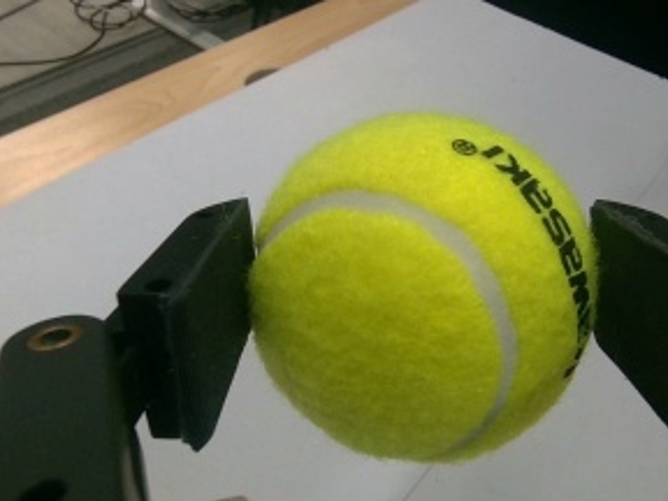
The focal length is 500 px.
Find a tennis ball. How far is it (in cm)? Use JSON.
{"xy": [423, 272], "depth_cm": 8.2}
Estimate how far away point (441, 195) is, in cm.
8.4
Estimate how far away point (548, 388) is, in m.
0.09
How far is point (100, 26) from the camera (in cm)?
176.3
